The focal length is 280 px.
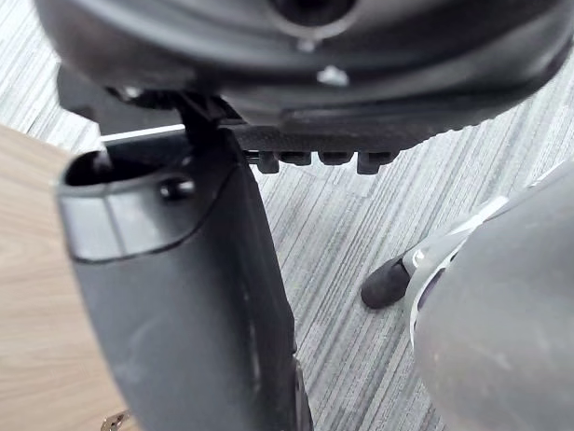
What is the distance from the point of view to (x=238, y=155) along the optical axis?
0.221 ft

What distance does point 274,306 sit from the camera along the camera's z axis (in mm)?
71

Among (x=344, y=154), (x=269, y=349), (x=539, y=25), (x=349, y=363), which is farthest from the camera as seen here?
(x=349, y=363)

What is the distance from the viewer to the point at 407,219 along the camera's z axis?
1.858 feet

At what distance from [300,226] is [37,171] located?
460 mm

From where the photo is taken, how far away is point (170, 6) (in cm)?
3.8

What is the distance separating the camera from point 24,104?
850 mm

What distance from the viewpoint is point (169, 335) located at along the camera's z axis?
5.1 centimetres

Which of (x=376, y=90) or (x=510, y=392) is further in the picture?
(x=510, y=392)

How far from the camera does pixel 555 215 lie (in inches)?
3.53

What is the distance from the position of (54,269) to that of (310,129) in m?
0.416

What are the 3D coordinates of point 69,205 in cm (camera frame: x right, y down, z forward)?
(-3.5, -0.2, 4.6)

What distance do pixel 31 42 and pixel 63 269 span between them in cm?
100.7

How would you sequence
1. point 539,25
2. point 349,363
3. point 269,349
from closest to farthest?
point 539,25
point 269,349
point 349,363

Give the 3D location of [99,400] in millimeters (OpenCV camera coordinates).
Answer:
(-303, 299, 451)

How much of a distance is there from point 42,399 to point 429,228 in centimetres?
67.0

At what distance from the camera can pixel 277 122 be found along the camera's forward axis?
5.9cm

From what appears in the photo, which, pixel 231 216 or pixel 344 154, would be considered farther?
pixel 344 154

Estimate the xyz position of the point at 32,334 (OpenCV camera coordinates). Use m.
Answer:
(-0.310, 0.145, 0.340)

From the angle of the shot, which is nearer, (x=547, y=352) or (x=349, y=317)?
(x=547, y=352)

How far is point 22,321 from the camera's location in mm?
328

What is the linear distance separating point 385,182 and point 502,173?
21.2cm

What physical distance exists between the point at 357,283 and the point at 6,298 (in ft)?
1.733
